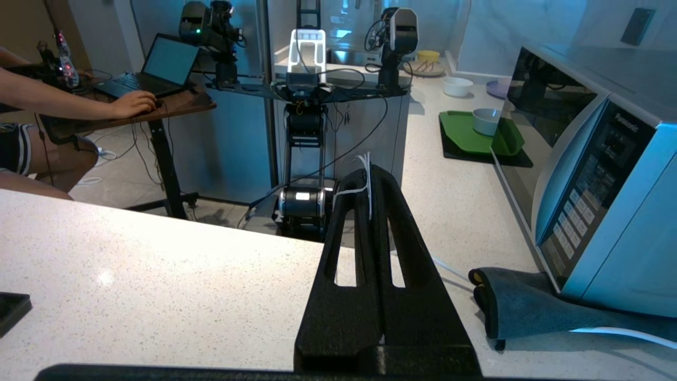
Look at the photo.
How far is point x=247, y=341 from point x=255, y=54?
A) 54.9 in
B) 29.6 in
A)
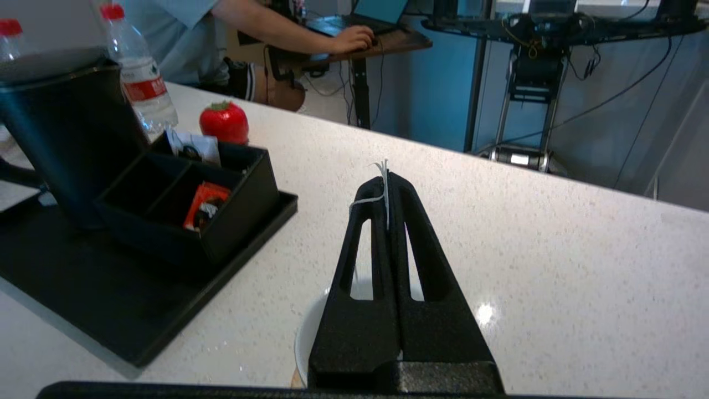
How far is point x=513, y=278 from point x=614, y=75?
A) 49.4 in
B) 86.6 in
A)
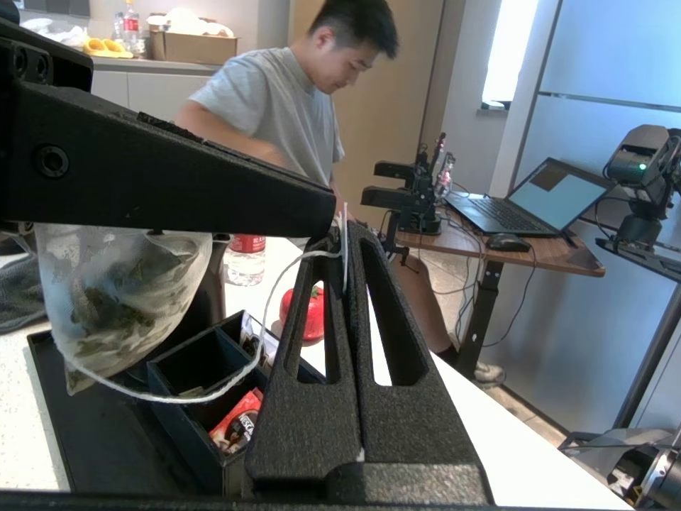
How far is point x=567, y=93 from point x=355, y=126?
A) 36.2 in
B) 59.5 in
B)
